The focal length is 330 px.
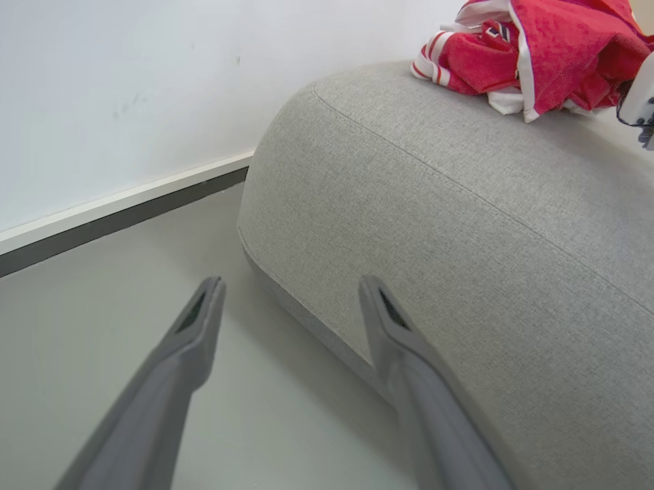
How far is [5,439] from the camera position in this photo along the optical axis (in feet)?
0.936

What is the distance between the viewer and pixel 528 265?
28.1 cm

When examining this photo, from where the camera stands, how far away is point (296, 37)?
616 millimetres

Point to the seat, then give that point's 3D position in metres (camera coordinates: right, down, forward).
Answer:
(461, 205), at (0.112, -0.033, 0.298)

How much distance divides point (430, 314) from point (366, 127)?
0.187 m

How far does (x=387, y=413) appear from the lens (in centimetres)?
47.1

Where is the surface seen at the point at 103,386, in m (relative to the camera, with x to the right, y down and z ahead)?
(-0.267, 0.171, 0.359)

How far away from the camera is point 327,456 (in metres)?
0.401

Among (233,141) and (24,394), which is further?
(233,141)

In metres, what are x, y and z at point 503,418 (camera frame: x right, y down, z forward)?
(0.164, 0.162, 0.321)

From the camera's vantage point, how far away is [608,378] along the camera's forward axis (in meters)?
0.267

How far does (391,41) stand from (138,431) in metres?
1.040

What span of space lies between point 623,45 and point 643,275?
21.0 cm

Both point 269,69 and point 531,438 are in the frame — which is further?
point 269,69

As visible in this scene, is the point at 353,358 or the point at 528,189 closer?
the point at 528,189

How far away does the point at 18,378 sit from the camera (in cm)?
32.8

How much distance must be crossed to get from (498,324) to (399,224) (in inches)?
4.60

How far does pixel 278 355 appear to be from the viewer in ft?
1.565
